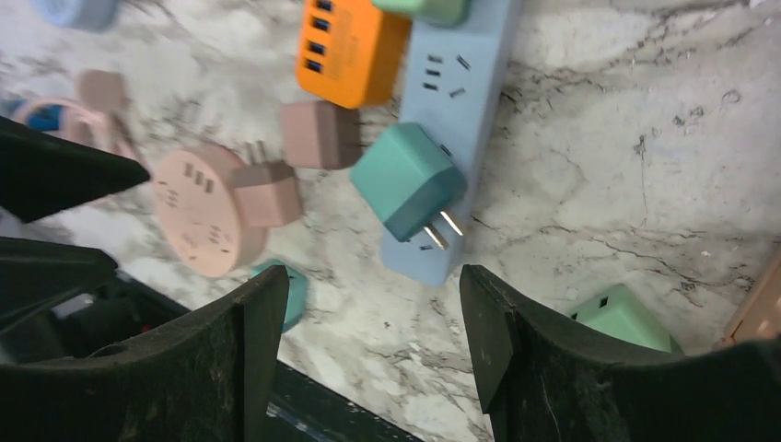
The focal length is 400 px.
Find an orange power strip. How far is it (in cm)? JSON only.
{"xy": [354, 36], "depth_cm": 20.4}
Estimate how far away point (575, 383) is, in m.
0.062
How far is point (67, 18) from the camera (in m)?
0.328
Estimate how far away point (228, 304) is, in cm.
10.3
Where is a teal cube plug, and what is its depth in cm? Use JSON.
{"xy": [299, 283], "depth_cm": 31.4}
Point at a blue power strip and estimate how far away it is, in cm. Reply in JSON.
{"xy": [460, 55], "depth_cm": 18.3}
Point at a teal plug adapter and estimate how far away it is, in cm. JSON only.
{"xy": [408, 180], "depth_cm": 18.6}
